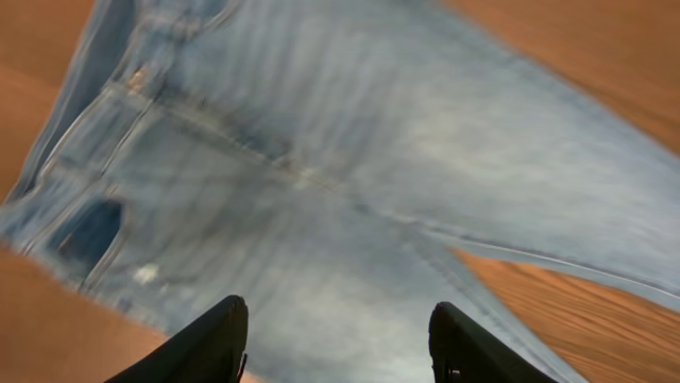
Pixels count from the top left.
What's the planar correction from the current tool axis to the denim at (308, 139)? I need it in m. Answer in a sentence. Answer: Move the gripper 0.032 m to the left and 0.034 m down.
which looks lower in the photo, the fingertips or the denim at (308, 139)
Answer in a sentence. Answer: The fingertips are lower in the photo.
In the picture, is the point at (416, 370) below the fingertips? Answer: Yes.
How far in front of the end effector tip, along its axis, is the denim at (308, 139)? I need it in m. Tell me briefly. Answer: 0.267 m in the pointing direction.
